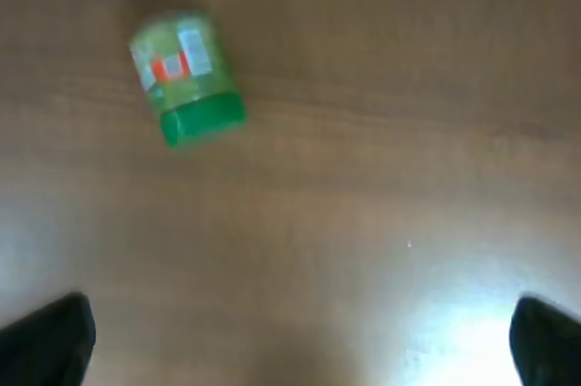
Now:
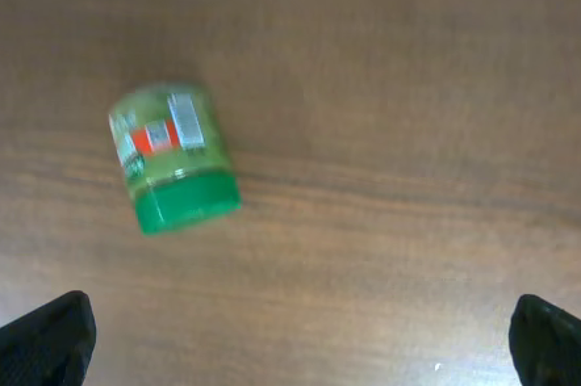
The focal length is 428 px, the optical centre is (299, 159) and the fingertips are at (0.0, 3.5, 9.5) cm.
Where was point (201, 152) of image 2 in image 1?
[211, 79]
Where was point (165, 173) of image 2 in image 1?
[182, 98]
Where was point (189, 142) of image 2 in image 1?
[199, 71]
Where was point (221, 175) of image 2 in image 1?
[229, 97]
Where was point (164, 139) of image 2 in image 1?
[178, 69]
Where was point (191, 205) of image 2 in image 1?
[206, 122]
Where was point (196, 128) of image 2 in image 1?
[204, 57]
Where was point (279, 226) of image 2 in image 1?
[281, 138]
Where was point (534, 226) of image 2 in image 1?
[496, 136]
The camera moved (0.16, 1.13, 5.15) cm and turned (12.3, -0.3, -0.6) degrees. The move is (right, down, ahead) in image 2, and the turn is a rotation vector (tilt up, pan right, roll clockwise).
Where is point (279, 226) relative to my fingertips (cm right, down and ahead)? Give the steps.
In image 1: (281, 138)
Lens distortion: small
Without the rotation = (281, 138) rotated by (-12.3, 0.3, 0.6) degrees = (283, 230)
Shift in x = 283 - 279 = 4 px, too small to triangulate
Estimated depth: about 30.7 cm
Right of the camera = (x - centre x) * depth / focal length = (279 - 299) * 30.7 / 428 = -1.4 cm
Down from the camera = (y - centre y) * depth / focal length = (226 - 159) * 30.7 / 428 = 4.8 cm
From the fingertips = (right, down, depth) - fingertips = (-1.4, 4.8, 30.7) - (0.0, 3.5, 9.5) = (-1.4, 1.3, 21.2) cm
Would the fingertips close on that exact spot? no
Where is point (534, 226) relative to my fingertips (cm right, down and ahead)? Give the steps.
In image 1: (496, 136)
Lens distortion: small
Without the rotation = (496, 136) rotated by (-12.3, 0.3, 0.6) degrees = (501, 231)
Shift in x = 501 - 534 = -33 px
Pixels from centre = 501 - 299 = 202 px
Depth = (focal length * move right - pixels from centre * move ahead) / shift = (428 * 0.16 - 202 * 5.15) / (-33) = (68.48 - 1040.3) / (-33) = -971.82 / (-33) = 29.4 cm
Right of the camera = (x - centre x) * depth / focal length = (534 - 299) * 29.4 / 428 = 16.1 cm
Down from the camera = (y - centre y) * depth / focal length = (226 - 159) * 29.4 / 428 = 4.6 cm
From the fingertips = (right, down, depth) - fingertips = (16.1, 4.6, 29.4) - (0.0, 3.5, 9.5) = (16.1, 1.1, 19.9) cm
Would the fingertips close on that exact spot? no
